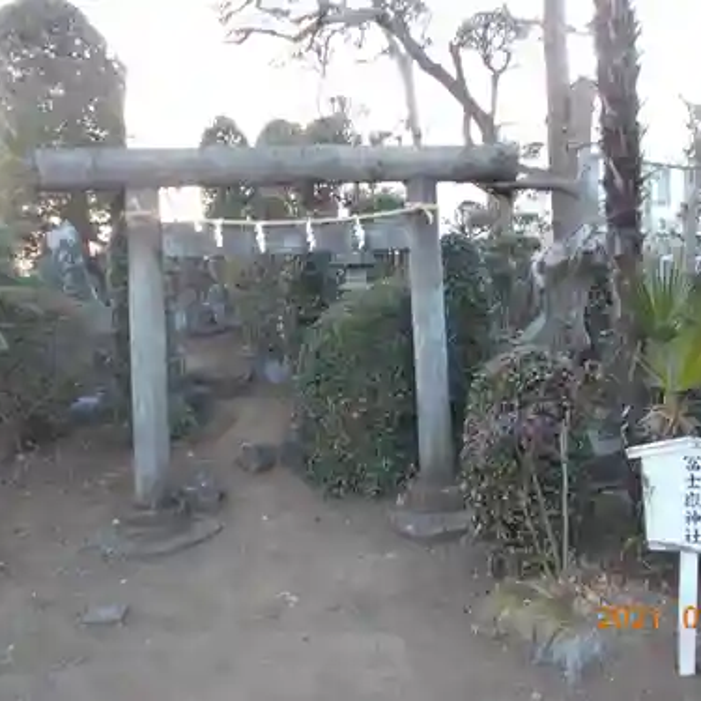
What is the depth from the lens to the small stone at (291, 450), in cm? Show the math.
Edges: (292, 431), (292, 467)
Actual span across the line of sight ≈ 33.2 cm
Apparent span = 467 - 431 = 36 px
Focal length ≈ 930 px
Distance = focal length × actual span / apparent span = 930 × 33.2 / 36 = 857.7 cm
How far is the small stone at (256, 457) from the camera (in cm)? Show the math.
Edges: (235, 457), (277, 457)
Actual span across the line of sight ≈ 37.6 cm
Apparent span = 277 - 235 = 42 px
Distance = focal length × actual span / apparent span = 930 × 37.6 / 42 = 832.6 cm
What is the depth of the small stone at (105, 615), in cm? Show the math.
Edges: (83, 613), (127, 613)
Actual span across the line of sight ≈ 27.6 cm
Apparent span = 127 - 83 = 44 px
Distance = focal length × actual span / apparent span = 930 × 27.6 / 44 = 583.4 cm
